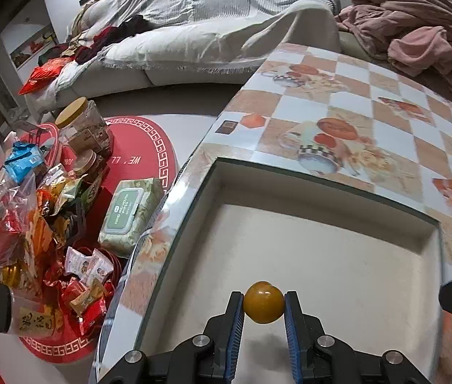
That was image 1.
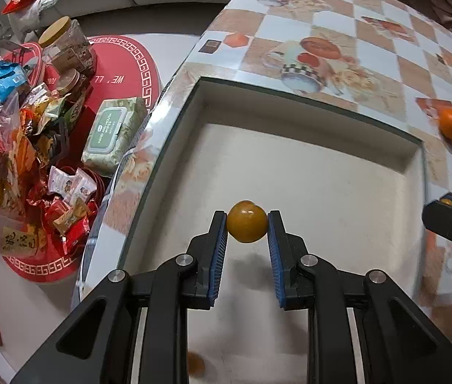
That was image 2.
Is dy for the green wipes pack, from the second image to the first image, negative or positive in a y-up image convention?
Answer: negative
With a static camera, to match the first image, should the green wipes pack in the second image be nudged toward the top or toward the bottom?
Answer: toward the bottom
